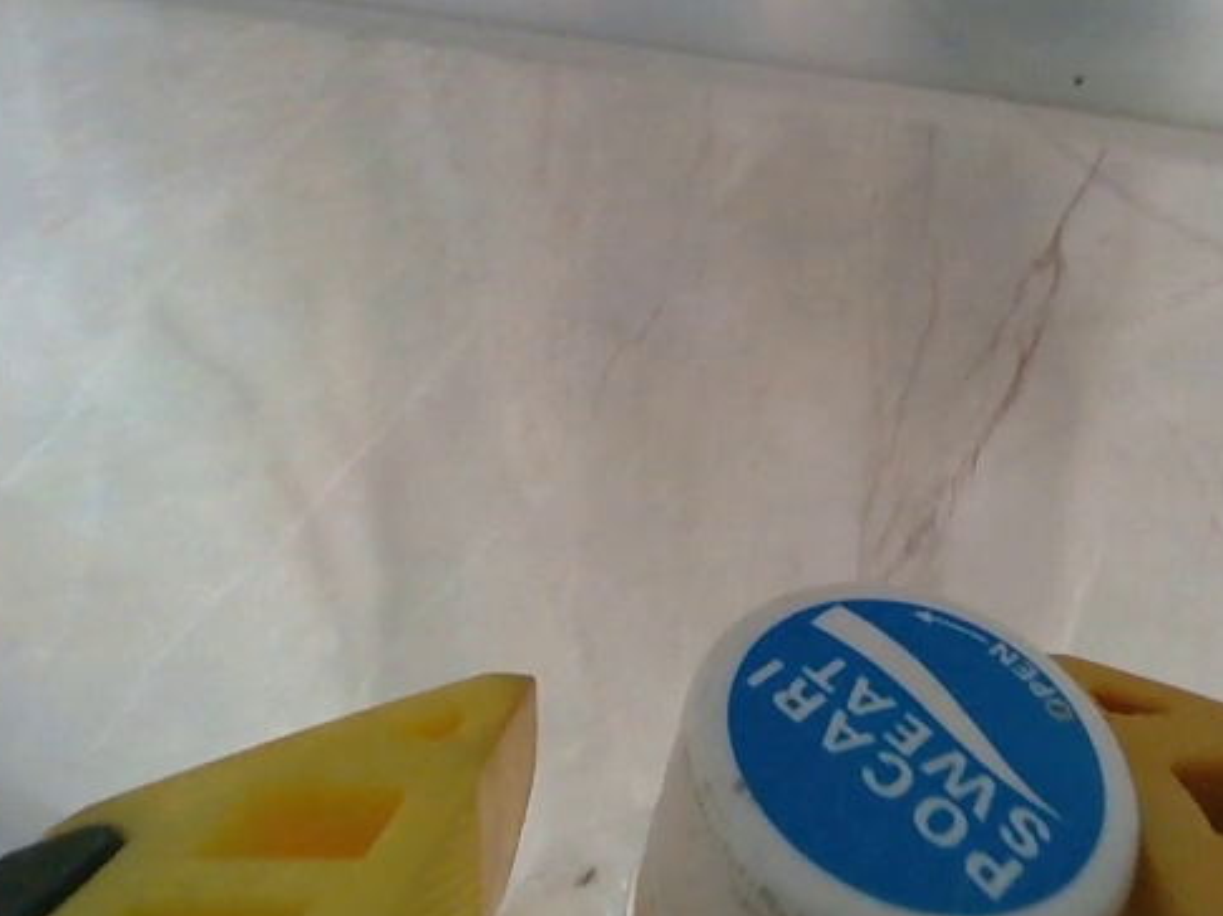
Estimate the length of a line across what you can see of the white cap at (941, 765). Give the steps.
True size: about 3.0 cm
Edge pixels: (670, 765), (1123, 765)
Apparent size = 1123 - 670 = 453 px
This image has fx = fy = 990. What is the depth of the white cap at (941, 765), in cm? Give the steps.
Distance from the camera = focal length * true size / apparent size = 990 * 3.0 / 453 = 6.6 cm
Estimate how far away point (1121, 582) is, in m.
0.116
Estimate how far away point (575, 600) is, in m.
0.141
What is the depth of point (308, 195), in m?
0.126
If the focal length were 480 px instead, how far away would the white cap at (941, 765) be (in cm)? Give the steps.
Distance from the camera = focal length * true size / apparent size = 480 * 3.0 / 453 = 3.2 cm
